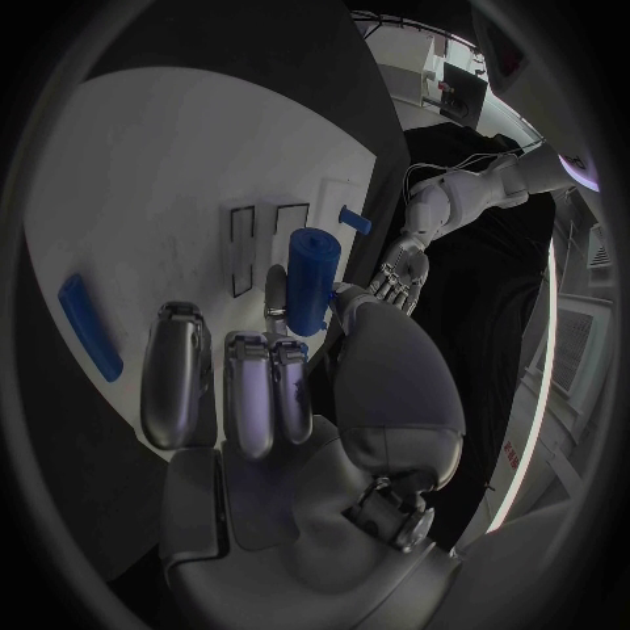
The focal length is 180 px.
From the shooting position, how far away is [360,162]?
225 mm

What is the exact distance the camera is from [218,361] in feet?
0.49

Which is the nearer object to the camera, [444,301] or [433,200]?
[433,200]

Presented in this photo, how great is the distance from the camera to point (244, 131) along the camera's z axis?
0.08 m

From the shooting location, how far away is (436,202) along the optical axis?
321 mm

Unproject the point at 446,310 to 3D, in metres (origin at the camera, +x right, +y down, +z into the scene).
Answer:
(0.626, -0.016, 0.674)

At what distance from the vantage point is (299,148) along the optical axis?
4.97 inches

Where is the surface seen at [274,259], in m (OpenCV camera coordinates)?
(-0.031, -0.039, 0.151)

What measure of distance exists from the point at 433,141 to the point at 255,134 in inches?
57.49

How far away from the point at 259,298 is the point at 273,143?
0.11 m

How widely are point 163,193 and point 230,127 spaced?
1.89 inches

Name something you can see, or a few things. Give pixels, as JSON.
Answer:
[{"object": "blue cylinder", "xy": [311, 278]}]

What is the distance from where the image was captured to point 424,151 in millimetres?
867

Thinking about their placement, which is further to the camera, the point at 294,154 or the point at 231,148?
the point at 294,154

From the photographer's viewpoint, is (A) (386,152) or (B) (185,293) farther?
(A) (386,152)

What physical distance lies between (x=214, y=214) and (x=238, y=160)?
3.1 centimetres

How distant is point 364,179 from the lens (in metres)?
0.26

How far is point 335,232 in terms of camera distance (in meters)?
0.25
